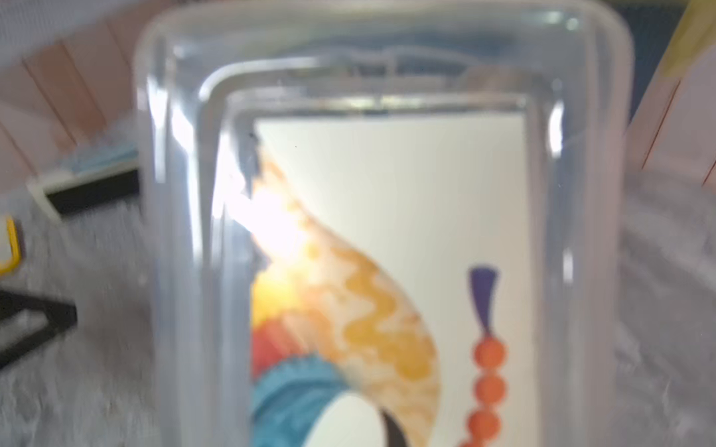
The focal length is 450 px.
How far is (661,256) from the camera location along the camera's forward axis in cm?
40.4

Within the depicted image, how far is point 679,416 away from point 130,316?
46.7 cm

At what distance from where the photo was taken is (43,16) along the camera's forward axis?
0.522 m

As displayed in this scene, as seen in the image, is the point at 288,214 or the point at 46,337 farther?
the point at 46,337

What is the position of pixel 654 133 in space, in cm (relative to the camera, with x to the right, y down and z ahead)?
(33.6, -9.4, 49.4)

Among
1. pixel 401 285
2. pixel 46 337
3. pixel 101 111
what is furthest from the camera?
pixel 101 111

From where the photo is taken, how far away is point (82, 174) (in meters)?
0.515

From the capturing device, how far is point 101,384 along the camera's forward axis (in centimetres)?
37.9

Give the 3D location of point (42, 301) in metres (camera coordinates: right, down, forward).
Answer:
(-0.176, 0.042, 0.258)

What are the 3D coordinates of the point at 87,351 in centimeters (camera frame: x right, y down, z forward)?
(-24.0, 10.9, 40.4)

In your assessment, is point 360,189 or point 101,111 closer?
point 360,189

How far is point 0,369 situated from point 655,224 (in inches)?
20.75

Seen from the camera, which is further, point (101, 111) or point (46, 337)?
point (101, 111)

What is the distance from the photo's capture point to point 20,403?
14.79 inches

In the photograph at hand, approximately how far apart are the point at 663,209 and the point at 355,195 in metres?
0.498

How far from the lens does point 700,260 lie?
39.4 cm

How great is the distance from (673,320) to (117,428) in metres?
0.463

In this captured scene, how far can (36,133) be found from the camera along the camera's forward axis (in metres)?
0.664

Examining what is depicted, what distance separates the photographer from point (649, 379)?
0.325m

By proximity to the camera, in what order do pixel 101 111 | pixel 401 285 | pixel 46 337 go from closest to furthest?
pixel 401 285 → pixel 46 337 → pixel 101 111

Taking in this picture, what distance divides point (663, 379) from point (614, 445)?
0.071 m

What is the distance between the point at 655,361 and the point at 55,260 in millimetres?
577

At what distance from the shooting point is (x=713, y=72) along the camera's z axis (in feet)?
1.428
